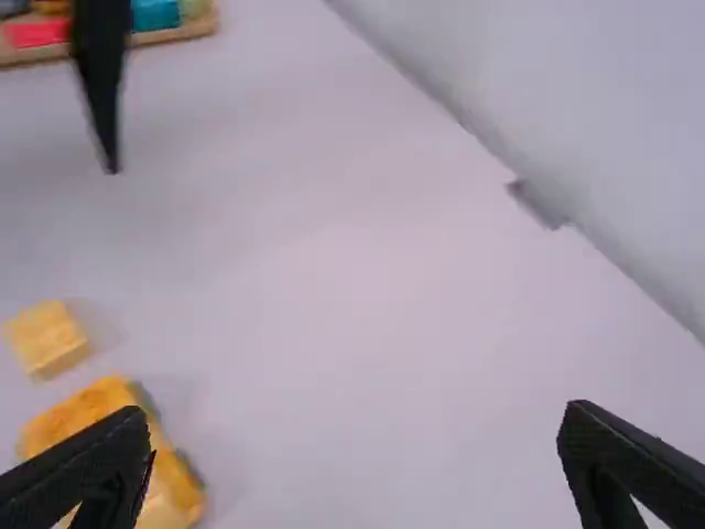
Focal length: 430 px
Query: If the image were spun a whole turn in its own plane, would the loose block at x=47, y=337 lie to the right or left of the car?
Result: left
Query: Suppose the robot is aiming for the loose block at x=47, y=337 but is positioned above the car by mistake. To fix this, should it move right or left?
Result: left
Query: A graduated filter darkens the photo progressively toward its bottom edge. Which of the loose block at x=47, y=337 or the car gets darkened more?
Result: the car
